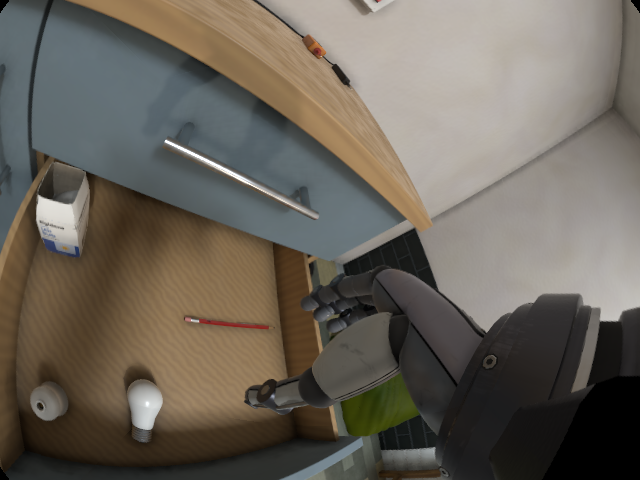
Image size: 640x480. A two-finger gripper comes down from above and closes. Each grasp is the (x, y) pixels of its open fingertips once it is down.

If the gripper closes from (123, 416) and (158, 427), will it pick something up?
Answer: Yes

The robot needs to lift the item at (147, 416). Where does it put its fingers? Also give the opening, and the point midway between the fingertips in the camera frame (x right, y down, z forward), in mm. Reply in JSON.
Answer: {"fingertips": [[119, 404], [166, 414]], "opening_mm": 63, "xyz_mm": [-216, 207, 177]}

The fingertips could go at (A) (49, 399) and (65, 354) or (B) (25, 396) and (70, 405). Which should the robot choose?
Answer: B

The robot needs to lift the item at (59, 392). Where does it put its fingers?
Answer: [[35, 377], [62, 424]]

